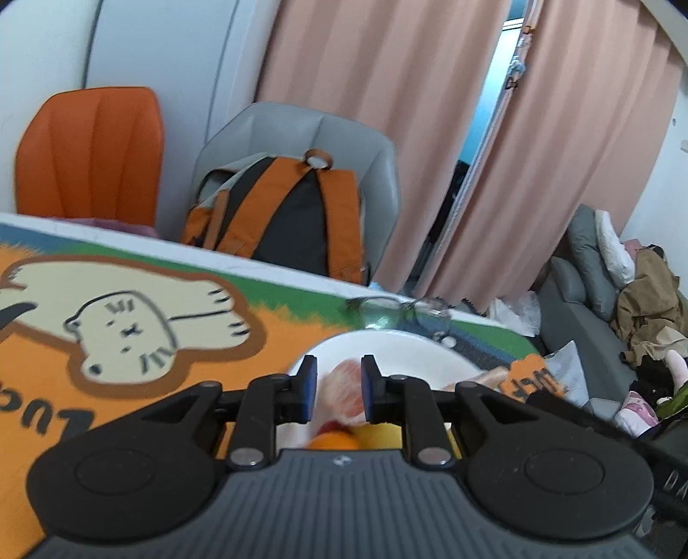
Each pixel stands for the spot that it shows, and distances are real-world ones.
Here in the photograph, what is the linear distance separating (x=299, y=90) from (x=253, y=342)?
121.5 cm

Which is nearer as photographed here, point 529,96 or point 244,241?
point 244,241

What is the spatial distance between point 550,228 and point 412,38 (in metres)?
1.277

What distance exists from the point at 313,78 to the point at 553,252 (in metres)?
1.710

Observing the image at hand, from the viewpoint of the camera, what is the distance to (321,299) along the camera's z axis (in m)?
0.365

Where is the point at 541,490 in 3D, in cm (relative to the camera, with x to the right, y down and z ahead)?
(3.8, 3.9, 4.3)

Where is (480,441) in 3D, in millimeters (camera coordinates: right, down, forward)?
(35, 39, 69)

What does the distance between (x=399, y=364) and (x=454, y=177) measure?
143.9 cm

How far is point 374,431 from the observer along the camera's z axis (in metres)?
0.182

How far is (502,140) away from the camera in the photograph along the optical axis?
1247mm

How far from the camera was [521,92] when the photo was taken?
1.097 metres

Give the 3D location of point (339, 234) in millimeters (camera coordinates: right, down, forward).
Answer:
(-3, -100, 595)

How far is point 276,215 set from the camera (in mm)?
580

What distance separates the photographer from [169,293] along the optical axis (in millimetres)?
296

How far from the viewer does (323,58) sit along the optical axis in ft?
3.475

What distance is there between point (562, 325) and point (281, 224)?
1657 mm

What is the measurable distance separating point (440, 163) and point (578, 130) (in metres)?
0.867

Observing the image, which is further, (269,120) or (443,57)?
(443,57)

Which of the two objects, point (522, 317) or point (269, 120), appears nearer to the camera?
point (269, 120)

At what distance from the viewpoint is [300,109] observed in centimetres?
69.7

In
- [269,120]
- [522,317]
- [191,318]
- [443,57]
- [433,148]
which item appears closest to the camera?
[191,318]

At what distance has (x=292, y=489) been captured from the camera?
0.165 feet

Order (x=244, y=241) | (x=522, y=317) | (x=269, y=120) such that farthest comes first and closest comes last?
(x=522, y=317) → (x=269, y=120) → (x=244, y=241)
